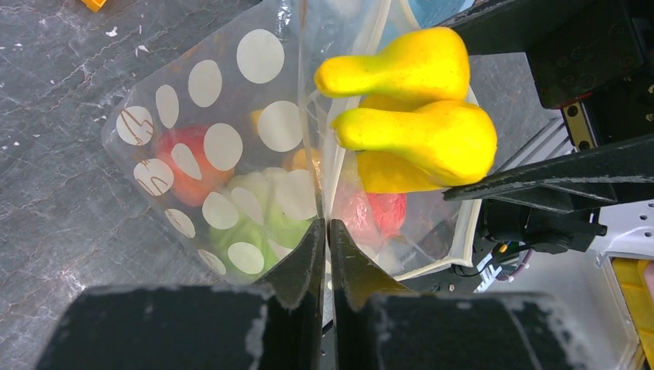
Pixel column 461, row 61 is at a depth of 0.121 metres.
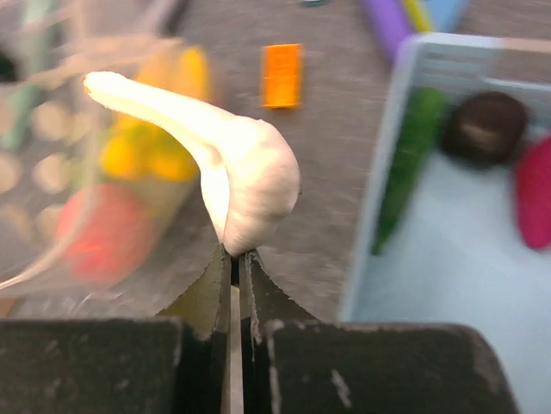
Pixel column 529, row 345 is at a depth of 0.290 metres.
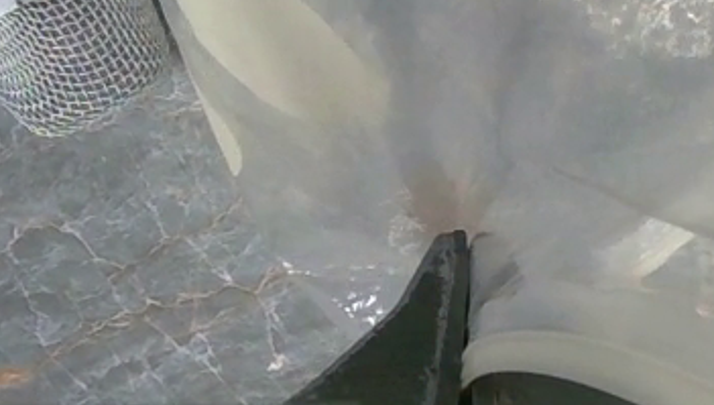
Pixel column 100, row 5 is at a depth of 0.213 metres.
